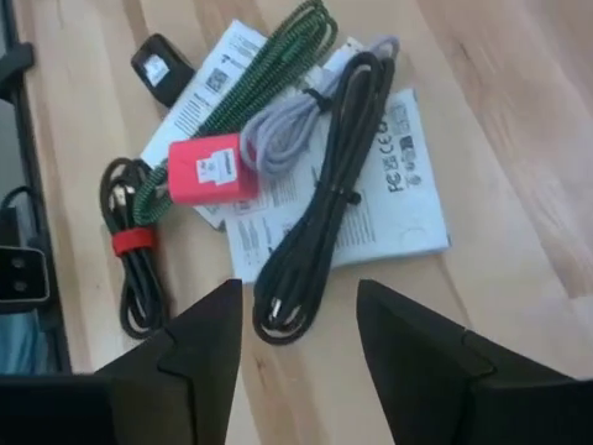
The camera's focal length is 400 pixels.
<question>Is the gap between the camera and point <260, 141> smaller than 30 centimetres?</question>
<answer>yes</answer>
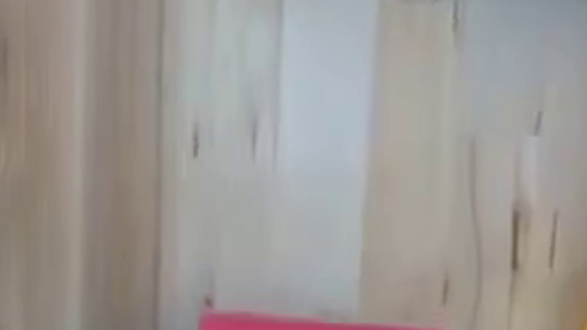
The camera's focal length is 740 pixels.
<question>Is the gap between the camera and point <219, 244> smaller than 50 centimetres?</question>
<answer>yes</answer>
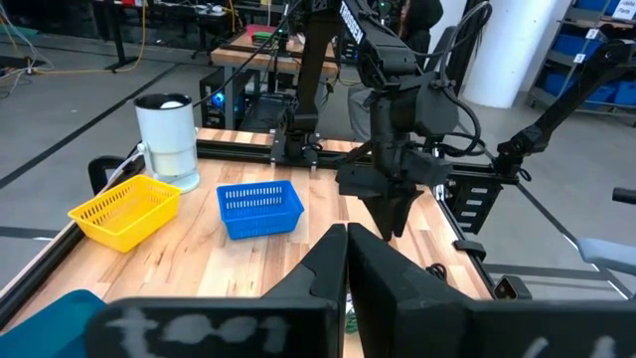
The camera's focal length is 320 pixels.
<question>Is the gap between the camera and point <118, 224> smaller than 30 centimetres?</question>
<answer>no</answer>
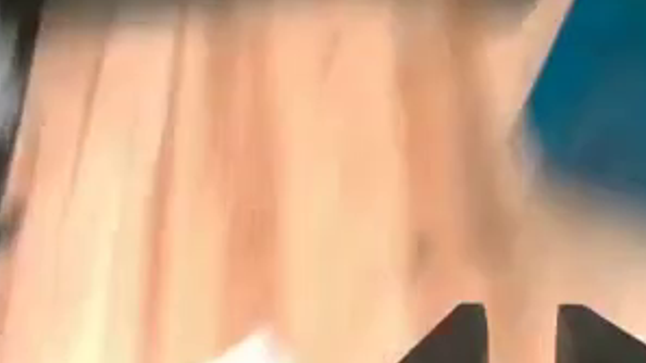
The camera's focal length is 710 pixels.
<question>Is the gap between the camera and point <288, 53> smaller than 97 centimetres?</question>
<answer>yes</answer>
